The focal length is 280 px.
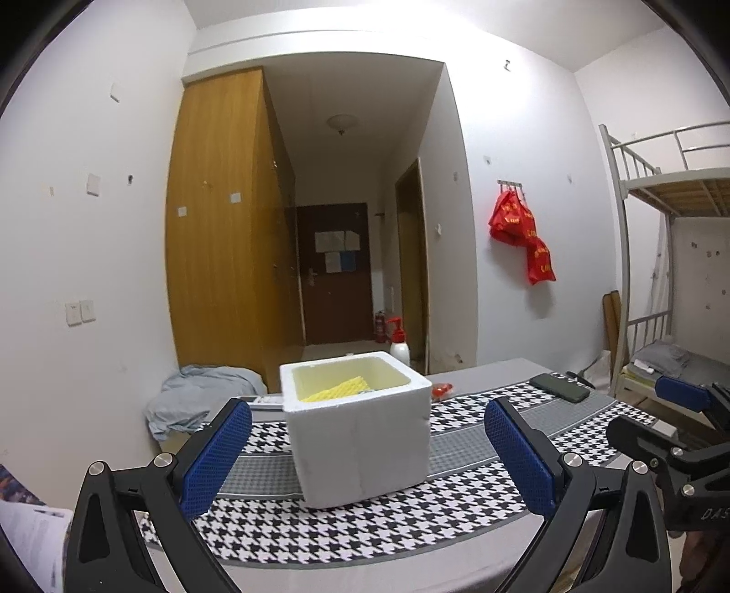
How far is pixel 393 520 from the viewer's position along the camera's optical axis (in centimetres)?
28.6

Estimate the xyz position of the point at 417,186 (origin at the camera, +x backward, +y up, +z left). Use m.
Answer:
(-2.306, 1.177, -0.454)

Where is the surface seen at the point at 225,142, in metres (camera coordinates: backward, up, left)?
(-1.303, 1.069, 0.861)

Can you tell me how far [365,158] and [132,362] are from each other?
3.54m

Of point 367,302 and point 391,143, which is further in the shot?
point 367,302

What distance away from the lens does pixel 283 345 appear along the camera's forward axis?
2.27 metres

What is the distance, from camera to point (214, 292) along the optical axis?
1.44 m

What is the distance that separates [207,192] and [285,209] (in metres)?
1.49

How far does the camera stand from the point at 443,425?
50.7cm

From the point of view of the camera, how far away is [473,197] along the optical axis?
146.9 centimetres

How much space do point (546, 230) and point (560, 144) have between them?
824 millimetres

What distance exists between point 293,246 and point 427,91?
2.51 metres

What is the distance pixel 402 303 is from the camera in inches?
124.03

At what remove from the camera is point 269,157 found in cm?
181.2

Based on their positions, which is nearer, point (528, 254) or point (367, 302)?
point (528, 254)

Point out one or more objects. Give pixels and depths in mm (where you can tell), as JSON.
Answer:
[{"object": "yellow foam net", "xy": [340, 390]}, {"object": "white foam box", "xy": [361, 438], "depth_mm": 303}]

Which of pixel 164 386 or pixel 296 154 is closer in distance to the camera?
pixel 164 386

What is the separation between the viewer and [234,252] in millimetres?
1427
